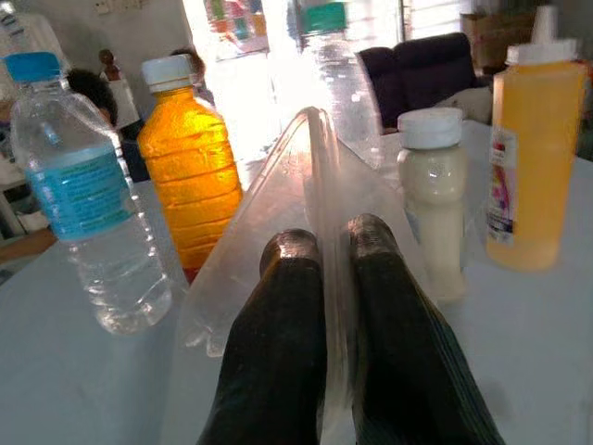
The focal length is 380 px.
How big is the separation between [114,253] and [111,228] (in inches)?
0.82

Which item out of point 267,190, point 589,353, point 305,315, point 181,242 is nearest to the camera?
point 305,315

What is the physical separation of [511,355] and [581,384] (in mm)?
32

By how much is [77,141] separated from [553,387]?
32.1 centimetres

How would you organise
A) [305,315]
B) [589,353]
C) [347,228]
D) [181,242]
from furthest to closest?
[181,242] > [589,353] > [347,228] > [305,315]

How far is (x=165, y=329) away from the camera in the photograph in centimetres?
31.0

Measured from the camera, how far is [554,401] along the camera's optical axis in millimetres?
185

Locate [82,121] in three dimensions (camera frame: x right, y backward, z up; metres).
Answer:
(-0.147, -0.256, 0.067)

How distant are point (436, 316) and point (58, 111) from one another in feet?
0.901

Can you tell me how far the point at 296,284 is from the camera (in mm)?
66

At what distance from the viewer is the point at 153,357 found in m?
0.281

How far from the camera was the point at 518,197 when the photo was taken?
0.891 ft

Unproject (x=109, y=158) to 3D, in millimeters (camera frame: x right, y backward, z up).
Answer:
(-135, -270, 44)

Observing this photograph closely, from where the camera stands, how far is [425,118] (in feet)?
0.775

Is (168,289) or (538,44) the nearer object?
(538,44)

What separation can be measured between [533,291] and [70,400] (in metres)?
0.329

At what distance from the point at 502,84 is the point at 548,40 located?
36 millimetres

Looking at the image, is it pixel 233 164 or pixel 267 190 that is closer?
pixel 267 190

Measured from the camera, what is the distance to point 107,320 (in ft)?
1.025

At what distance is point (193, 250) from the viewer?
0.278 metres

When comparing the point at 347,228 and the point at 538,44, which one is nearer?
the point at 347,228

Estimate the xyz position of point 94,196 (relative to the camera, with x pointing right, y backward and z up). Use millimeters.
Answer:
(-143, -265, 17)

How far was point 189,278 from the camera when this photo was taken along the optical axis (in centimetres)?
29.1
